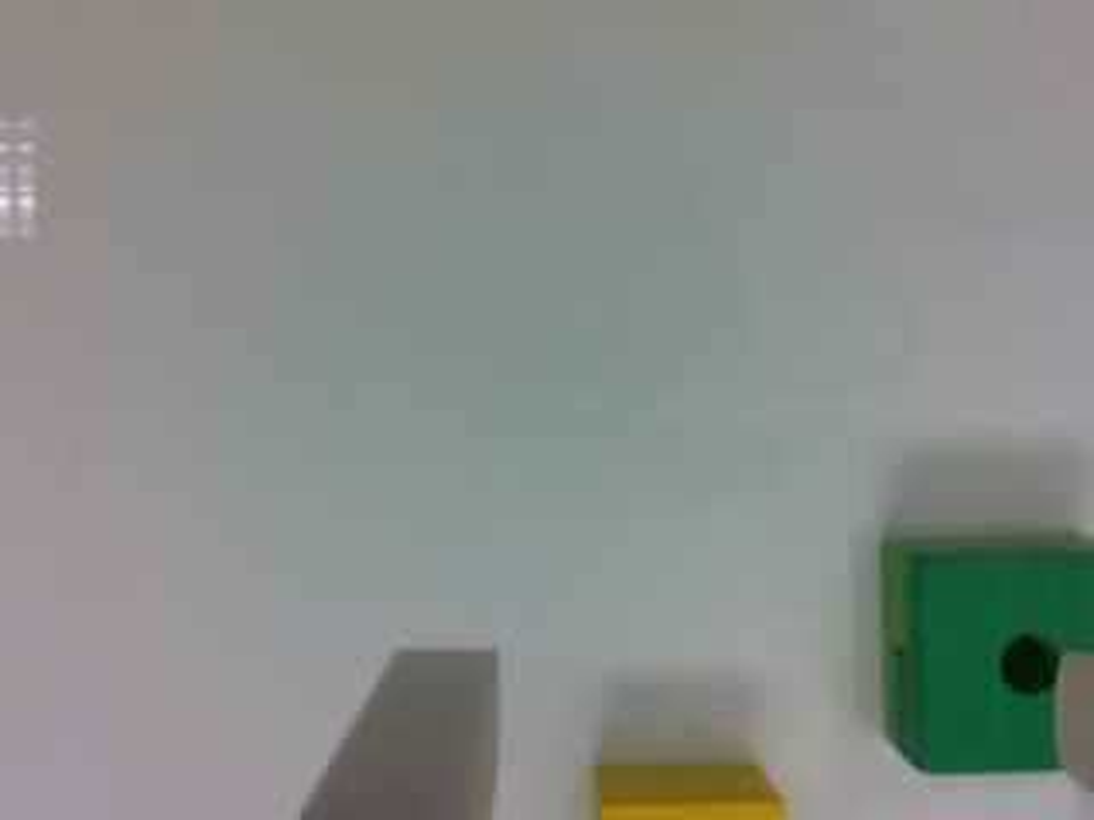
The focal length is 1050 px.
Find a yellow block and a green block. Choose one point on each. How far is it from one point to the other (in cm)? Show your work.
Yellow block: at (688, 787), depth ~ 27.7 cm
Green block: at (989, 650), depth ~ 26.5 cm
Offset across the image ~ 8.3 cm
Depth offset = 27.7 - 26.5 = 1.2 cm
Straight-line distance = sqrt(offset across the image**2 + depth offset**2) = sqrt(8.3**2 + 1.2**2) = 8.4 cm
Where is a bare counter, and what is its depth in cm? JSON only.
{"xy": [514, 343], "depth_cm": 29.2}
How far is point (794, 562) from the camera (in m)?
0.29
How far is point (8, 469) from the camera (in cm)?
29.1
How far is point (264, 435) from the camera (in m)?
0.29
